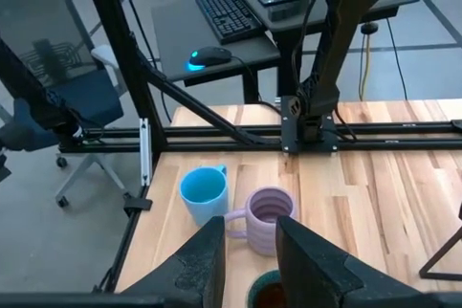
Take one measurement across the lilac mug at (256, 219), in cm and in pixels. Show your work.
Actual span ≈ 10.4 cm
Edges: (247, 240), (273, 186)
Apparent span = sqrt((273 - 247)^2 + (240 - 186)^2) = 60 px
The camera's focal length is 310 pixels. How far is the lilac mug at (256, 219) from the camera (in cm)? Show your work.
Depth = focal length * actual span / apparent span = 310 * 10.4 / 60 = 53.7 cm
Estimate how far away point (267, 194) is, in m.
0.54
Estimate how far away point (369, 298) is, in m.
0.05
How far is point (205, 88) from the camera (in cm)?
227.2
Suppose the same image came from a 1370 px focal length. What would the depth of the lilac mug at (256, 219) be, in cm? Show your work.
Depth = focal length * actual span / apparent span = 1370 * 10.4 / 60 = 237.5 cm
